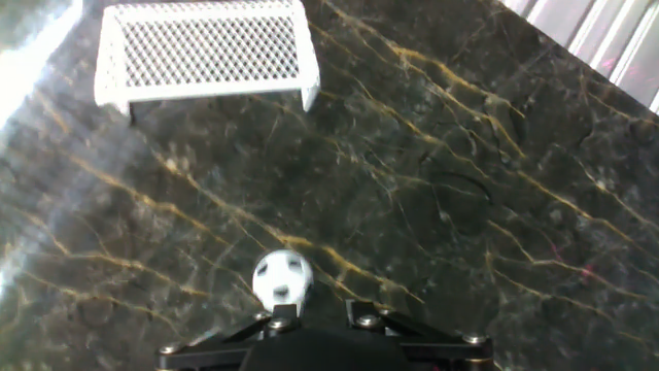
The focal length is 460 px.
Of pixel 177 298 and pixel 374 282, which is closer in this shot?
pixel 177 298

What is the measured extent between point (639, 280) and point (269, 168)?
0.901 feet

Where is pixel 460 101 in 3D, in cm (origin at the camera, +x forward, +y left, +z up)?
(32.2, -8.9, 5.5)

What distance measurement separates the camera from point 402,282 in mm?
305

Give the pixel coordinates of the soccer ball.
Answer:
(282,278)

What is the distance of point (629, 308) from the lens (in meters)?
0.331

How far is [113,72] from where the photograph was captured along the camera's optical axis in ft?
0.808

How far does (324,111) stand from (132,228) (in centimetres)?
13.9

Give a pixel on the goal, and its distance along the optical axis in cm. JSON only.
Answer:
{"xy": [202, 51], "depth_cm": 29.2}

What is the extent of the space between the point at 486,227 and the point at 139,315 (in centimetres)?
22.8

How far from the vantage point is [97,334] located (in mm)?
273

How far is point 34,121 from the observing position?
27.6cm

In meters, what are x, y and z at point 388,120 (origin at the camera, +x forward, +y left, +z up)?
(0.312, -0.038, 0.041)

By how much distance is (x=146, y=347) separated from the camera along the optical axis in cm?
27.7

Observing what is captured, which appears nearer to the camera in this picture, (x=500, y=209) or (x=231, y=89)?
(x=231, y=89)

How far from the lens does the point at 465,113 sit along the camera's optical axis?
321 mm

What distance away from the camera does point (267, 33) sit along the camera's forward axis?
0.300 metres

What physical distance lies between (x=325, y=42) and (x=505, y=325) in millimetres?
224

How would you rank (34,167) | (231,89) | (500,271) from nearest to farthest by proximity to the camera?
1. (231,89)
2. (34,167)
3. (500,271)
